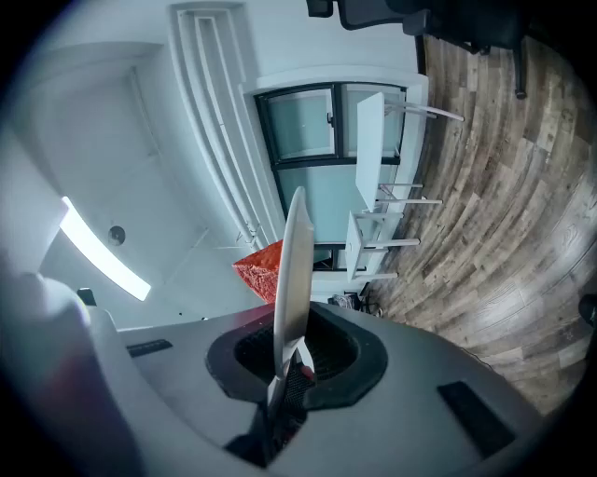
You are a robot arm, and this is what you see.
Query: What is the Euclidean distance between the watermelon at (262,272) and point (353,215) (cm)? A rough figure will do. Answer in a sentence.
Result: In the real scene, the watermelon at (262,272) and point (353,215) are separated by 174 cm, point to point.
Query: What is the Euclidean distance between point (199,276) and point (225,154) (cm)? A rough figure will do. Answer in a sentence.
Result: In the real scene, point (199,276) and point (225,154) are separated by 214 cm, point to point.
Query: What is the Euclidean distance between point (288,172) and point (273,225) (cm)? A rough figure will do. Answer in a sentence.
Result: In the real scene, point (288,172) and point (273,225) are separated by 82 cm, point to point.
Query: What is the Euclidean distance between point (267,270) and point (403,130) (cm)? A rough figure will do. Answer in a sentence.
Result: In the real scene, point (267,270) and point (403,130) are separated by 207 cm, point to point.
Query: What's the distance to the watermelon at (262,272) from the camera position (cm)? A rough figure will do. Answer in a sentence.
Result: The estimated depth of the watermelon at (262,272) from the camera is 11 cm.
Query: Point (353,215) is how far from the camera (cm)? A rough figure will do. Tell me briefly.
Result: Measured from the camera, point (353,215) is 168 cm away.
